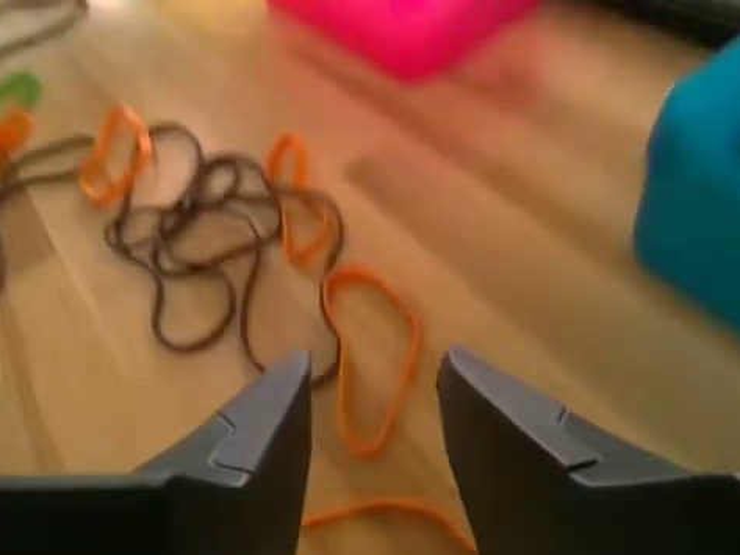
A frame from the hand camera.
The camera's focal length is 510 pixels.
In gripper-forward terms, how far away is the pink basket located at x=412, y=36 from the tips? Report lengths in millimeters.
203
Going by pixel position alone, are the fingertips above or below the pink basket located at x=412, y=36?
below
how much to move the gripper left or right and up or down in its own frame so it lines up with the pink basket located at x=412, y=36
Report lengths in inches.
right 1.2, up 3.3
